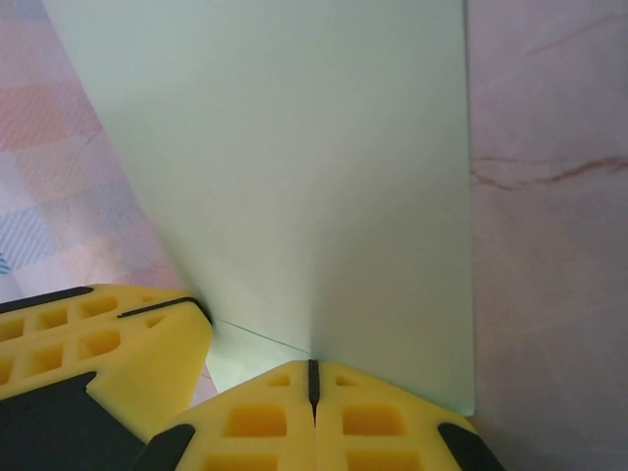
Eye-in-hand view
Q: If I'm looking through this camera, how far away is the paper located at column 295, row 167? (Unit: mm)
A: 70
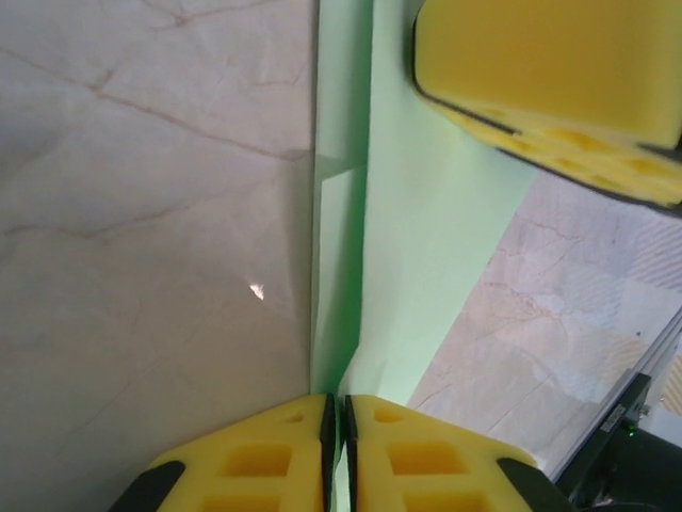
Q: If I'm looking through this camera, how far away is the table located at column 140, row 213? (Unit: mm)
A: 57
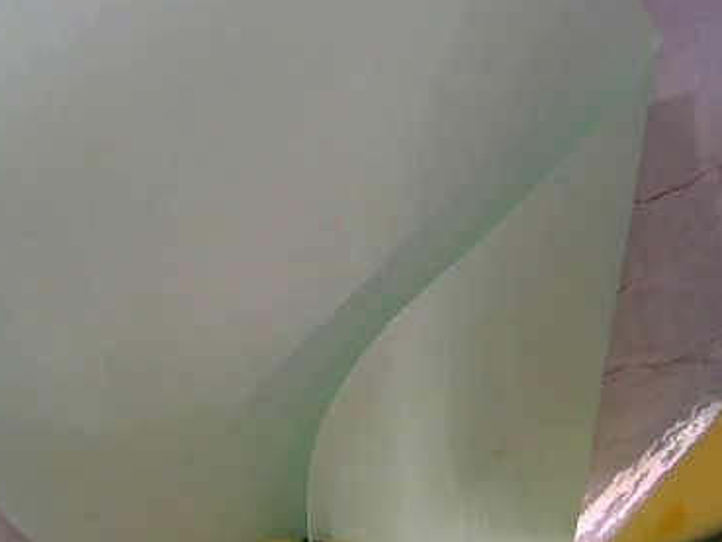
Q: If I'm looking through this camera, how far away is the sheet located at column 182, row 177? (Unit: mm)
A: 81
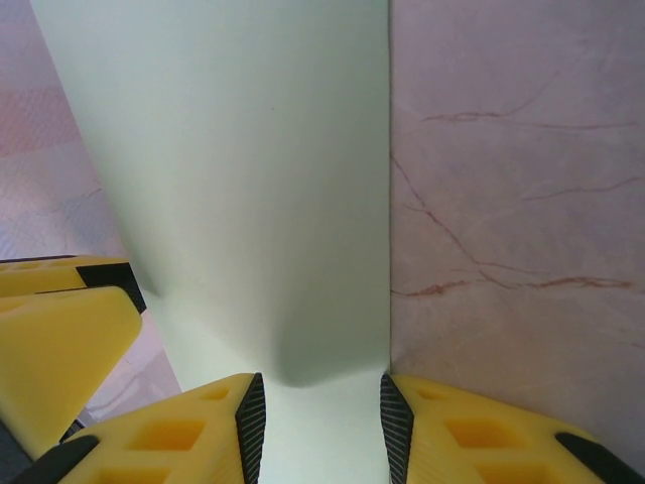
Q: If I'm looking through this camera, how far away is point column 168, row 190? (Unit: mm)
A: 102
